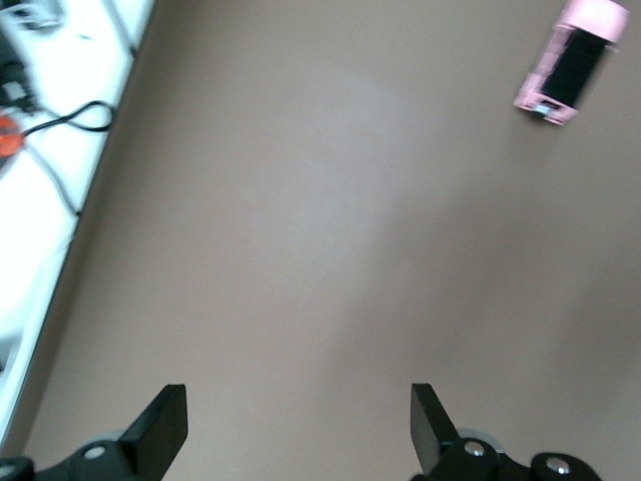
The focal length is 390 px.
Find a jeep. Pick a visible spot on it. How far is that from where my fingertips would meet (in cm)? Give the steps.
Where the fingertips would meet: pixel (299, 391), depth ≈ 16.4 cm
Jeep: pixel (569, 62), depth ≈ 41.3 cm
Forward = object depth − fingertip depth = 41.3 − 16.4 = 24.9 cm
Right of the fingertips ≈ 27.4 cm
Down from the fingertips ≈ -25.8 cm
Total distance = √(forward² + right² + down²) = √(24.9² + 27.4² + (-25.8)²) = 45.1 cm
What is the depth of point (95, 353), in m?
0.53
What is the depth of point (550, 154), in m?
0.43
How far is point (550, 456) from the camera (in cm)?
9.9
